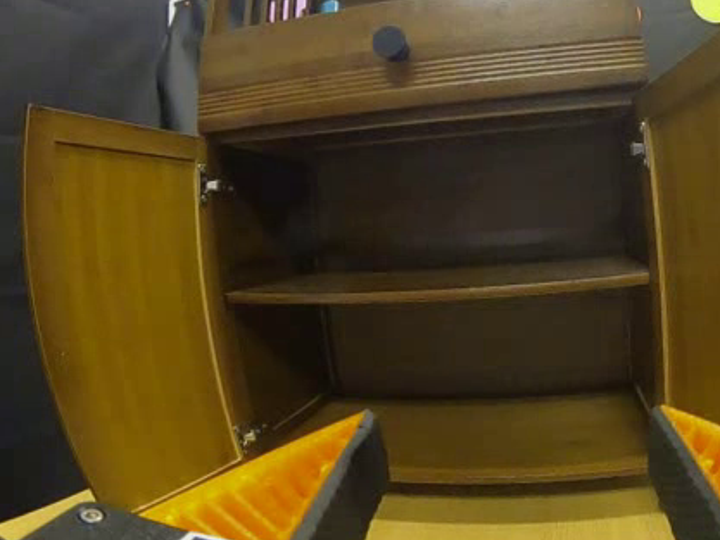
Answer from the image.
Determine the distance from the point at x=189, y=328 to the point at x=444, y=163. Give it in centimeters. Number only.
54
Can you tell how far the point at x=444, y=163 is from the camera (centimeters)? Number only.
94
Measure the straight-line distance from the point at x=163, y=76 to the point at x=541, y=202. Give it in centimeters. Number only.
118
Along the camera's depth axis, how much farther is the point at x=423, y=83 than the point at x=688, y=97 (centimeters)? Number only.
20
